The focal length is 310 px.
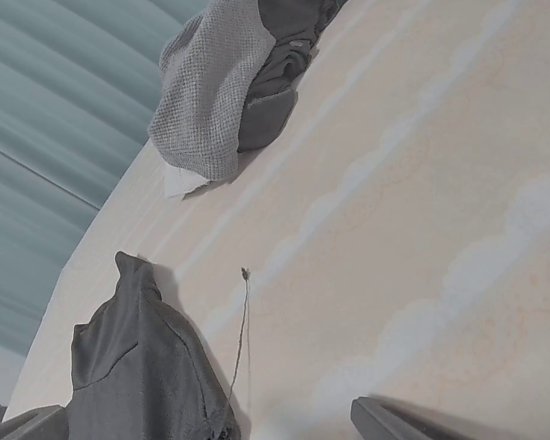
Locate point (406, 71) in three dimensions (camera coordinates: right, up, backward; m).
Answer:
(0.077, 0.084, -0.170)

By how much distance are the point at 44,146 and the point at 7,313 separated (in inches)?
53.71

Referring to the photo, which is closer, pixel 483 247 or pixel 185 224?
pixel 483 247

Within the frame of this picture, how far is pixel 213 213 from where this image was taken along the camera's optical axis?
0.254 m

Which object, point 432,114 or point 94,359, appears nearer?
point 432,114

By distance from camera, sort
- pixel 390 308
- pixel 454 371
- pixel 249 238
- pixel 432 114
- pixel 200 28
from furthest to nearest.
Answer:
pixel 200 28 → pixel 249 238 → pixel 432 114 → pixel 390 308 → pixel 454 371

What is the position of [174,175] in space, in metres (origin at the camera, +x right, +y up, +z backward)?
(-0.100, 0.046, -0.302)

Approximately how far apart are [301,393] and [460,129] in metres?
0.124

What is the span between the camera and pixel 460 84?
5.33 inches

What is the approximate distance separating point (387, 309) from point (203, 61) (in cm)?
22.1

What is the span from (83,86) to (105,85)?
100 millimetres

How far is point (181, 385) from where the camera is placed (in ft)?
0.496

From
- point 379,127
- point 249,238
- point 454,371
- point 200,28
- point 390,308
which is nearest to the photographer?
point 454,371

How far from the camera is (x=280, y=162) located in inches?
8.69

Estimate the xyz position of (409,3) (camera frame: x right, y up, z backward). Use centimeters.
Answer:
(10.5, 15.8, -20.6)

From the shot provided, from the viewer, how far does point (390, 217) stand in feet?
0.421

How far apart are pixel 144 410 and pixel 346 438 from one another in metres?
0.119

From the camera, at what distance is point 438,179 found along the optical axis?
12.0cm

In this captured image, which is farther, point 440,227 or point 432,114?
point 432,114

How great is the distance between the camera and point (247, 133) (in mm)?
248

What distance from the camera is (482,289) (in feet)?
0.287

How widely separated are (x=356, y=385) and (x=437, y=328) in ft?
0.106

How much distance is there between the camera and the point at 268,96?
247mm
